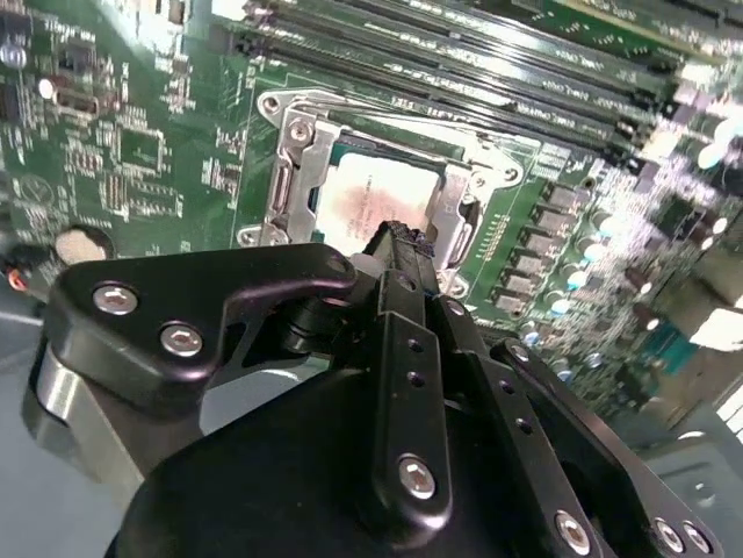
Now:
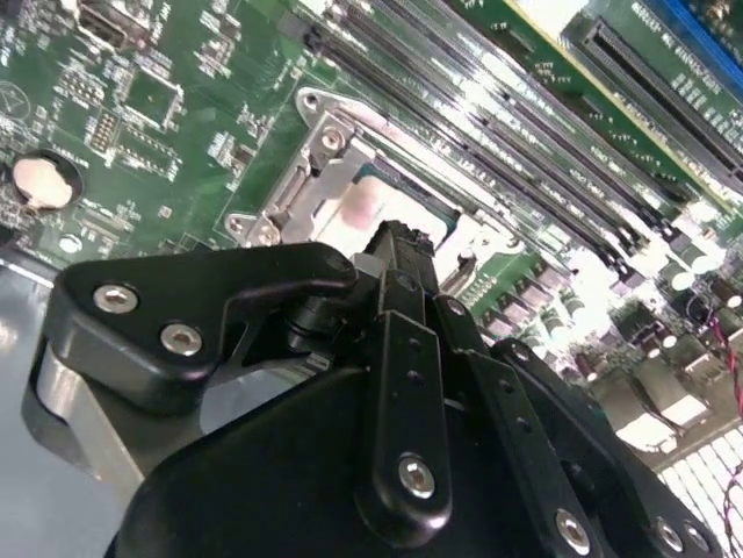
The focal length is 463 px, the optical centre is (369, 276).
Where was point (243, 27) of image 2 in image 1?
[191, 59]
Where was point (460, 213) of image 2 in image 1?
[445, 163]
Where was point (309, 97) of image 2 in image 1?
[269, 100]
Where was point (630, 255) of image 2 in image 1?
[638, 147]
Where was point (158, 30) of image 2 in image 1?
[125, 89]
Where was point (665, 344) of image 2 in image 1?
[716, 230]
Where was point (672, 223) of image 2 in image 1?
[673, 99]
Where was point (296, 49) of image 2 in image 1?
[242, 61]
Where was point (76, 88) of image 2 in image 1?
[80, 162]
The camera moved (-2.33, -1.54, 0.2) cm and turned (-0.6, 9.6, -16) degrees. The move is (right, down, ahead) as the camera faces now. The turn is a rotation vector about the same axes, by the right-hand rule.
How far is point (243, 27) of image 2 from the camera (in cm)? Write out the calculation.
Same point in image 1: (191, 59)
Lens distortion: small
With the camera's turn undone = (191, 59) rotated by (0.6, -9.6, 16) degrees = (170, -18)
Disparity in x = 170 - 243 = -73 px
Pixels from centre = 170 - 369 = -199 px
Depth = (focal length * move right - pixels from centre * move ahead) / disparity = (463 * (-2.33) - (-199) * 0.2) / (-73) = (-1078.79 - (-39.8)) / (-73) = -1038.99 / (-73) = 14.2 cm
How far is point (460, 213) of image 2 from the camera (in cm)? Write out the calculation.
Same point in image 1: (445, 163)
Lens distortion: small
With the camera's turn undone = (445, 163) rotated by (0.6, -9.6, 16) degrees = (396, 174)
Disparity in x = 396 - 460 = -64 px
Pixels from centre = 396 - 369 = 27 px
Depth = (focal length * move right - pixels from centre * move ahead) / disparity = (463 * (-2.33) - 27 * 0.2) / (-64) = (-1078.79 - 5.4) / (-64) = -1084.19 / (-64) = 16.9 cm
